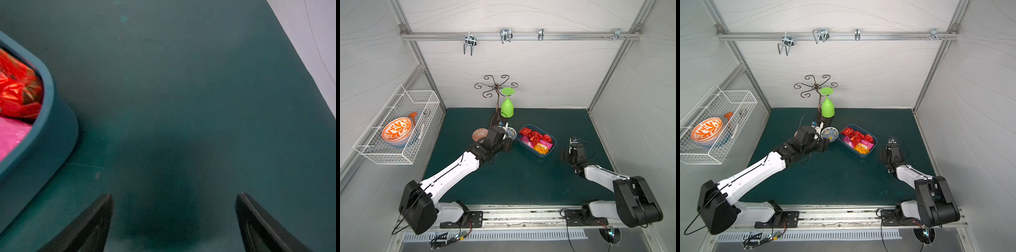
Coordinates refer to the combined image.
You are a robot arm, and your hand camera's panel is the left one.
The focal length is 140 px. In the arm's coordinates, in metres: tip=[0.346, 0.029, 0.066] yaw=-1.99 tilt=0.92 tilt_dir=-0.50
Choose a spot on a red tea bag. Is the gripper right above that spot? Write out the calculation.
Red tea bag: at (2, 85)
Going straight down, the gripper lands at: (162, 202)
Error right in the picture ≈ -0.134 m
Error up in the picture ≈ 0.076 m
Picture right, in the arm's axes = (cos(yaw), sin(yaw)) = (cos(-1.99), sin(-1.99)) = (-0.407, -0.913)
Picture up, in the arm's axes = (-sin(yaw), cos(yaw)) = (0.913, -0.407)
Move = error right × picture right + error up × picture up = -0.134 × (-0.407, -0.913) + 0.076 × (0.913, -0.407) = (0.124, 0.091) m
Target = tip + move = (0.346, 0.029) + (0.124, 0.091) = (0.470, 0.120) m
Length of the move = √(0.124² + 0.091²) = 0.154 m
Lined up (within 0.02 m)? 0.154 ≥ 0.02, so no
